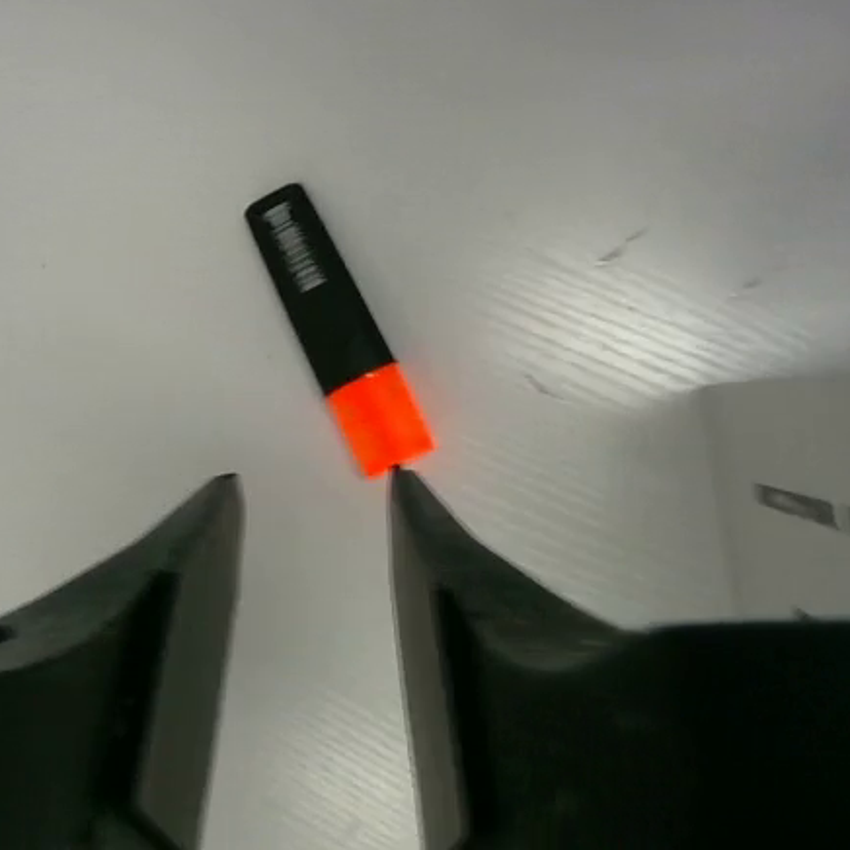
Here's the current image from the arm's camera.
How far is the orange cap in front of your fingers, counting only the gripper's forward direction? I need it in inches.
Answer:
2.9 in
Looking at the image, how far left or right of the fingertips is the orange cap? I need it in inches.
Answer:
0.7 in to the right
